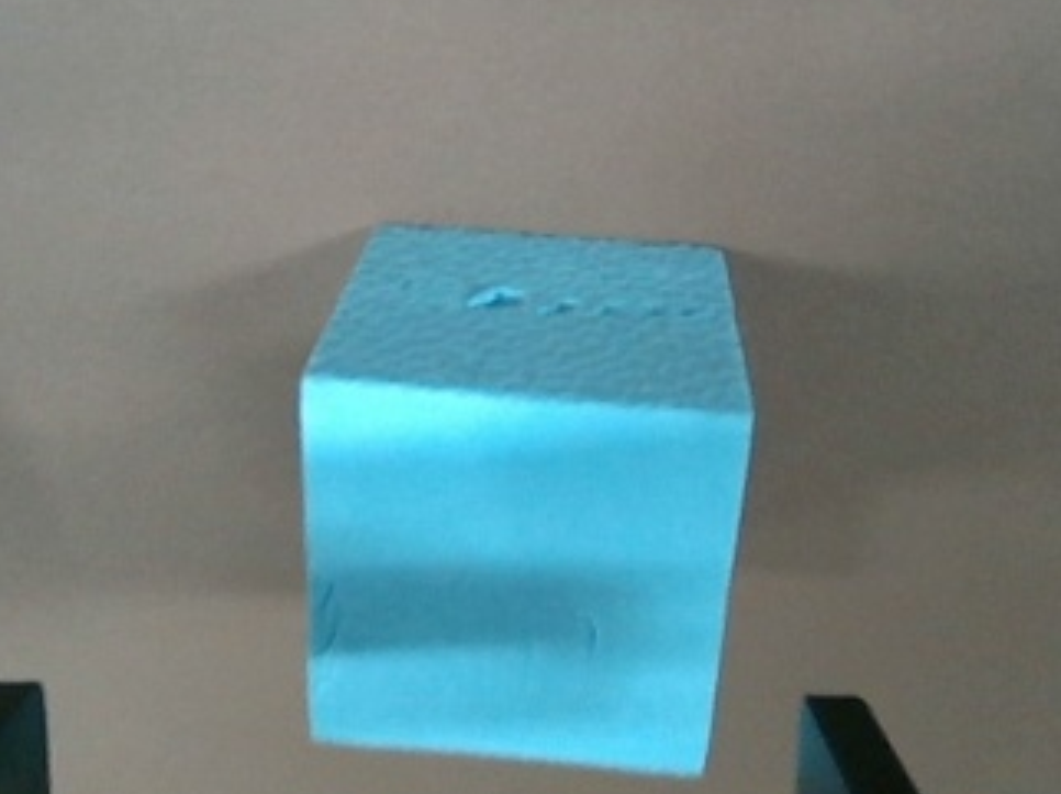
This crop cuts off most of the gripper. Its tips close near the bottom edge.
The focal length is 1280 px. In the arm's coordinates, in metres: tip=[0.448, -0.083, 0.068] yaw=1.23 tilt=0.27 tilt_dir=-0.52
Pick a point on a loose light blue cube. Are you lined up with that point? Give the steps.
Loose light blue cube: pixel (528, 528)
Going straight down, the gripper lands at: (438, 667)
Error right in the picture: about 0.013 m
Error up in the picture: about 0.024 m
Picture right, in the arm's axes = (cos(yaw), sin(yaw)) = (cos(1.23), sin(1.23)) = (0.334, 0.942)
Picture up, in the arm's axes = (-sin(yaw), cos(yaw)) = (-0.942, 0.334)
Move = error right * picture right + error up * picture up = 0.013 * (0.334, 0.942) + 0.024 * (-0.942, 0.334) = (-0.018, 0.020) m
New position = tip + move = (0.448, -0.083) + (-0.018, 0.020) = (0.430, -0.063) m
Length of the move = sqrt((-0.018)^2 + 0.020^2) = 0.027 m
Lined up (within 0.02 m)? 0.027 >= 0.02, so no
